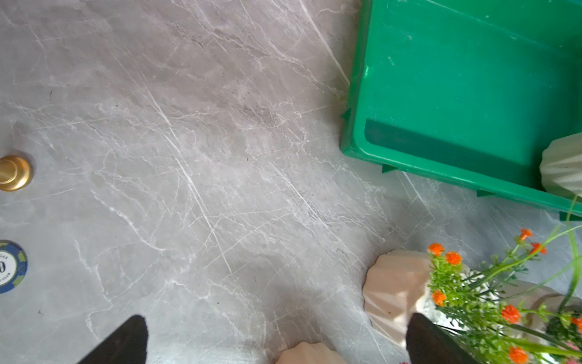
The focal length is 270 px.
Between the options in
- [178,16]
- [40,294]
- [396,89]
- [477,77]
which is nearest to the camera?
[40,294]

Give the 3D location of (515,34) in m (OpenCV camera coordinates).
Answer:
(0.310, -0.192, 0.382)

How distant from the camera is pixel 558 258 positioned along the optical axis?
35.4cm

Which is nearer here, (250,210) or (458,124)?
(250,210)

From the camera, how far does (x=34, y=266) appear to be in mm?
223

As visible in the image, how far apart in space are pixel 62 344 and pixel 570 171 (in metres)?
0.53

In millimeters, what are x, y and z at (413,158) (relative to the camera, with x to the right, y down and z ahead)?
(112, -20, 252)

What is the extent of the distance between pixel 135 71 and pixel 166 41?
4.3 centimetres

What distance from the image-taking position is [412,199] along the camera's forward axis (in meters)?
0.32

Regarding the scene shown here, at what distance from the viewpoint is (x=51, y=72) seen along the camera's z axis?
0.24 metres

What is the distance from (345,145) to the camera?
0.936ft

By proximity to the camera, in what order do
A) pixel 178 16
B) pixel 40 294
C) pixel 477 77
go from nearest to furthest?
pixel 40 294
pixel 178 16
pixel 477 77

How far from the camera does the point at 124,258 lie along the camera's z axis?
0.789ft

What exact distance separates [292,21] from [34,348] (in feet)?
1.26

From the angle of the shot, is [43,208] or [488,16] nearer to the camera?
[43,208]

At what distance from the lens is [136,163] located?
25.2 centimetres

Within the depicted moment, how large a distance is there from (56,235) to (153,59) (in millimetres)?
180

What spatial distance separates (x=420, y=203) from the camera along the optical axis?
319 mm

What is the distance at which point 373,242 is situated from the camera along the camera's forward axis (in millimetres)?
300

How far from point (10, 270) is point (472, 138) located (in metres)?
0.50

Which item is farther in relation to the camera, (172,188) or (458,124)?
(458,124)

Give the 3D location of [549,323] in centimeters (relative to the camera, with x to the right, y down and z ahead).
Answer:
(20.3, 10.4, 22.2)

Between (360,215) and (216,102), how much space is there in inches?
7.56
